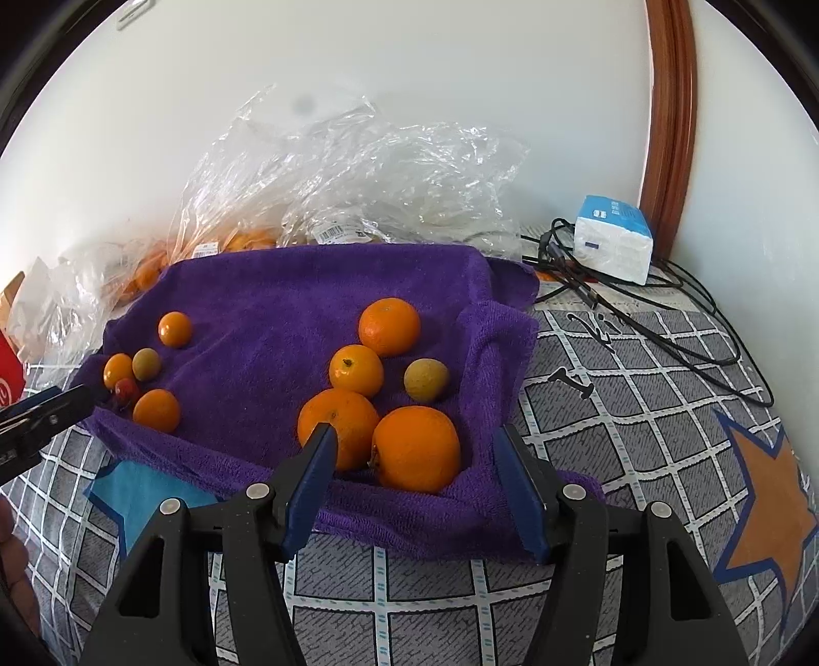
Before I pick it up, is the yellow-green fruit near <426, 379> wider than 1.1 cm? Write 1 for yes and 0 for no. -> 1
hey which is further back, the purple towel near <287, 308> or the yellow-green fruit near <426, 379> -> I'd go with the purple towel.
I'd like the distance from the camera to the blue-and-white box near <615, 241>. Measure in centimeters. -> The camera is 26.1 cm from the blue-and-white box near <615, 241>.
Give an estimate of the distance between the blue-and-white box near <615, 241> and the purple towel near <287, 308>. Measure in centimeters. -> Best guess: 32.0 cm.
